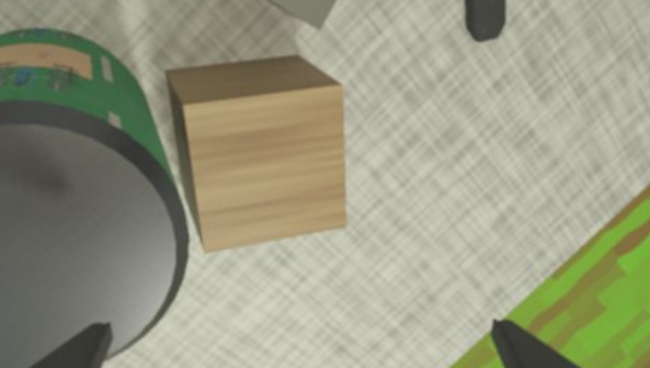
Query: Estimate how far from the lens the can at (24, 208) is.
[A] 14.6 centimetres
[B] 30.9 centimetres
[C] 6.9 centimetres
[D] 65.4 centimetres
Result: A
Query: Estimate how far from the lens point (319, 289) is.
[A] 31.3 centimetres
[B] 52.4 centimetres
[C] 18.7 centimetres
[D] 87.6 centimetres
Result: A
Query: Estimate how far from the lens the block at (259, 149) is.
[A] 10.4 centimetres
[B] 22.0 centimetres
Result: B
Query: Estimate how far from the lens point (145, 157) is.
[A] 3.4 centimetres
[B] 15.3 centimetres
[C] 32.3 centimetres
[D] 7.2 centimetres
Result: B
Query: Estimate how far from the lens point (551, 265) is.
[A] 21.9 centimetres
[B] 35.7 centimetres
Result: B
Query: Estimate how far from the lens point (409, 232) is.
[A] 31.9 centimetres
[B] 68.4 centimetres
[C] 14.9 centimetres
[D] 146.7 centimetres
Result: A
